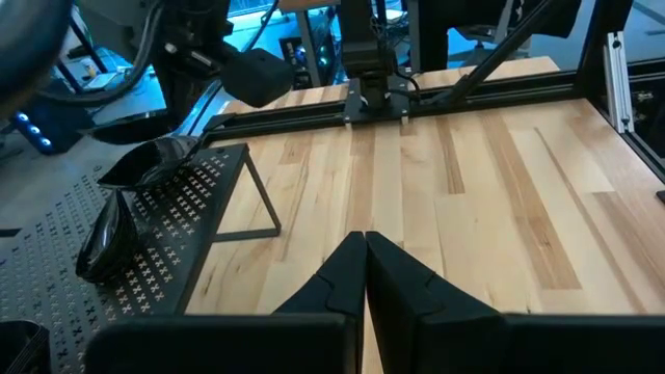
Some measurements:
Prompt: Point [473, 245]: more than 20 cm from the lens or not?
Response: Yes.

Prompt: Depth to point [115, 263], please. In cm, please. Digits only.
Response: 27

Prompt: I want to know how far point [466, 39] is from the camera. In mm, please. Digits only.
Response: 2190

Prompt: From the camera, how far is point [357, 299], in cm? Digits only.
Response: 6

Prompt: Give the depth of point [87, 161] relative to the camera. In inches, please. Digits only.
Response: 106

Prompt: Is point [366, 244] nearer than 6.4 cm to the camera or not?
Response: No.

